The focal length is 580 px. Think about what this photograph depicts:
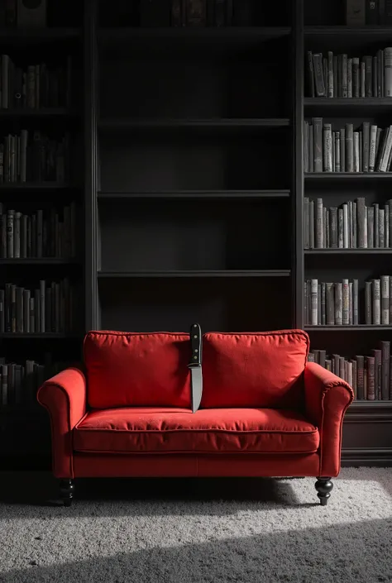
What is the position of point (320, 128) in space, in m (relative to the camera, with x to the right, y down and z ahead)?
(0.72, -0.94, 3.35)

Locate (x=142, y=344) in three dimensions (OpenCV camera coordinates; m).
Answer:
(-0.28, 0.28, 3.08)

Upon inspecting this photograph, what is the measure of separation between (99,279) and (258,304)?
992mm

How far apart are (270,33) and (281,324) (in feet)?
5.58

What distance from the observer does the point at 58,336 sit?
331cm

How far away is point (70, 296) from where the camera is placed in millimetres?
3365

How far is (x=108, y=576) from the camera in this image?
203 cm

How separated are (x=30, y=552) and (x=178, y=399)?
1.07 metres

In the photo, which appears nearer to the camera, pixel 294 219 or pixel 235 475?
pixel 235 475

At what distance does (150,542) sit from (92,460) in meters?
0.52

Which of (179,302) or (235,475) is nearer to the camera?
(235,475)

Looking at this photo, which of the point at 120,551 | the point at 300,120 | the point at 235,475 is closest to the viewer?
the point at 120,551

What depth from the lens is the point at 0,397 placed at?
335cm

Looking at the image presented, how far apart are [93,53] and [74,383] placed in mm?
1852

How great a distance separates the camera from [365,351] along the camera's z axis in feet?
11.8

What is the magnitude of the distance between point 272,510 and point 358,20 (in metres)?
2.77

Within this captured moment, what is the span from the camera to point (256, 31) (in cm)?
327

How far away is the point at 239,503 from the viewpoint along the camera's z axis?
107 inches

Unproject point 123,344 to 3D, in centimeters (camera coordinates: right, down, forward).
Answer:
(-38, 28, 307)

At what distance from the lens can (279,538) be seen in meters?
2.32

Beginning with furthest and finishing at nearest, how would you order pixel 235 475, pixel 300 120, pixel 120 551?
1. pixel 300 120
2. pixel 235 475
3. pixel 120 551

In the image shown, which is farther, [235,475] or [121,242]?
[121,242]

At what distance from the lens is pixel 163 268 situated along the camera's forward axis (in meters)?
3.61
